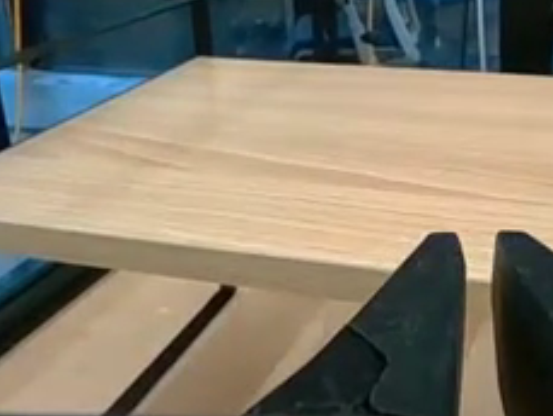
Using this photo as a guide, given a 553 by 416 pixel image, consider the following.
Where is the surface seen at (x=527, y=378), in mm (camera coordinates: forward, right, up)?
(82, 27, -18)

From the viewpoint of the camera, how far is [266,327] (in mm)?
476

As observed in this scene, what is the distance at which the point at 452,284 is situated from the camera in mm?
86

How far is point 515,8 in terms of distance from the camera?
3.477ft

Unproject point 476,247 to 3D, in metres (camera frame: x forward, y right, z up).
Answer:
(0.242, 0.064, -0.013)

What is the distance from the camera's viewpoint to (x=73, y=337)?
486mm

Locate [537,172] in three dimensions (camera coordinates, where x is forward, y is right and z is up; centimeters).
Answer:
(29.4, 10.2, 1.3)

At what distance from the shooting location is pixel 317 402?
0.063 m

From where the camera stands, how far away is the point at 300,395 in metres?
0.065

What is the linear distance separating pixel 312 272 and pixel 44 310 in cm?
28.2

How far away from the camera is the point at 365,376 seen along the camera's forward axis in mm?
66

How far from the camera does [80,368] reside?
1.497 feet

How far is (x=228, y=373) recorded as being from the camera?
440 millimetres
